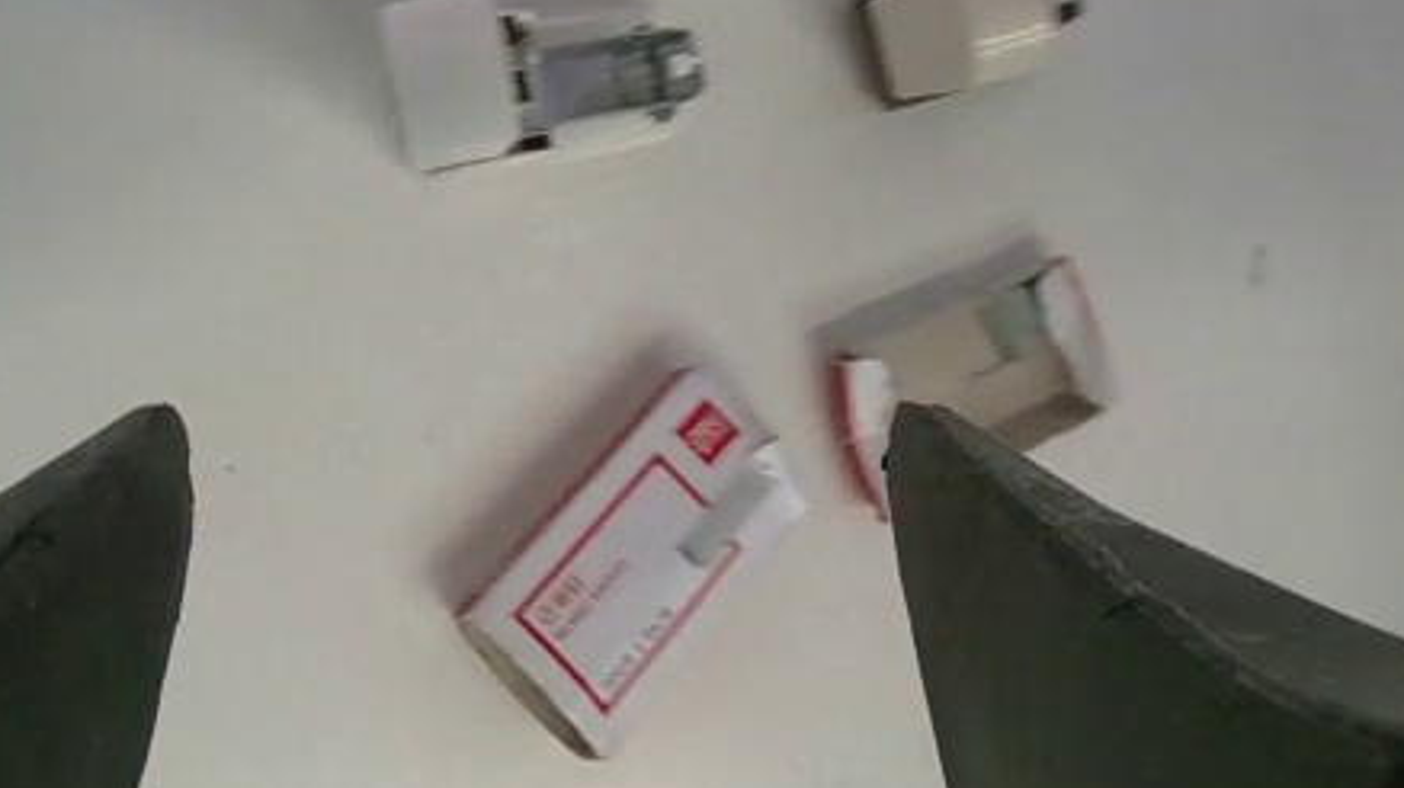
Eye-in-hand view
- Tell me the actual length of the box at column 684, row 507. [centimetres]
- 7 cm
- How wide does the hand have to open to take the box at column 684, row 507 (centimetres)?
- 4 cm
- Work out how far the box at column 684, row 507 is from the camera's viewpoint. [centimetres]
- 26 cm
